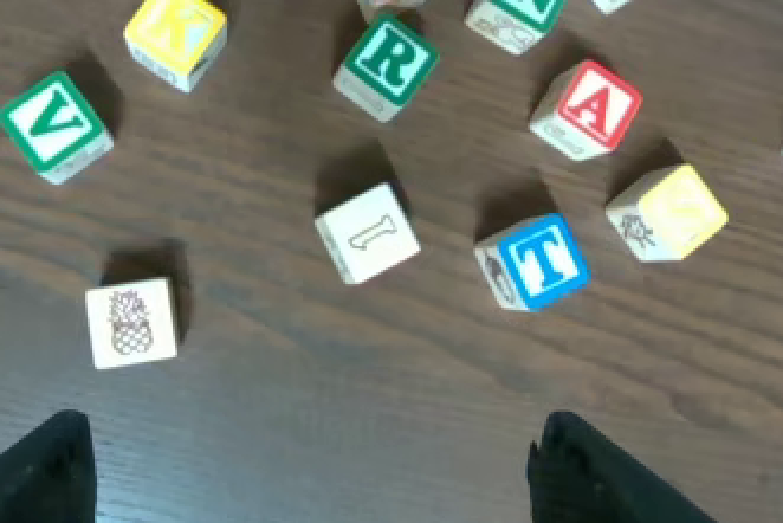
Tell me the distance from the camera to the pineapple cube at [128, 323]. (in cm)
28.6 centimeters

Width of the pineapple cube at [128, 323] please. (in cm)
3.2 centimeters

